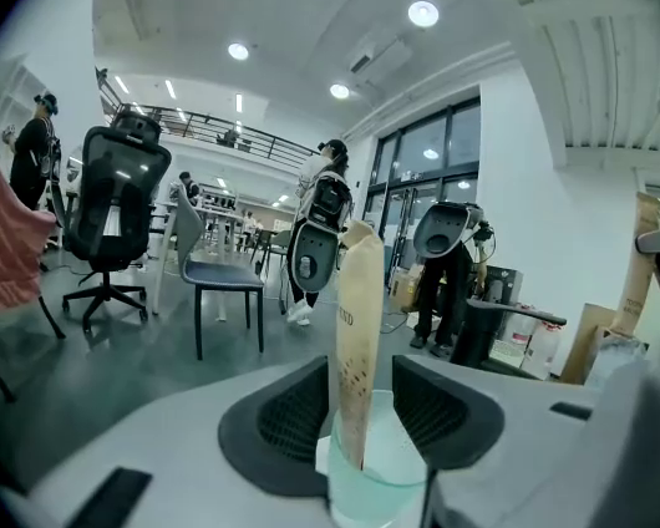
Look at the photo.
[request] Say whether the spot at pixel <517, 155> sits closer to the lens than the spot at pixel <445, 111> does.
[reply] Yes.
[request] Camera distance of the spot at pixel <193, 262>?
[reply] 0.96 m.
[request] What's the range from the camera to the spot at pixel <507, 121>?
[reply] 1.72 m.
[request] Based on this photo, what's the distance between the spot at pixel <193, 262> and the spot at pixel <517, 155>?
[reply] 3.79 m.
[request] Tell me if the spot at pixel <354, 118> is beyond 9 m from the camera.
[reply] No.
[request] What's the camera-distance offset of the spot at pixel <289, 111> beyond the spot at pixel <202, 319>?
[reply] 3.73 m.
[request] What is the Euclidean distance between the spot at pixel <202, 319> and the spot at pixel <445, 111>?
[reply] 5.46 m.
[request] In three-dimensional space, how far apart are the spot at pixel <354, 118> and the spot at pixel <289, 111>?
[reply] 2.05 m.
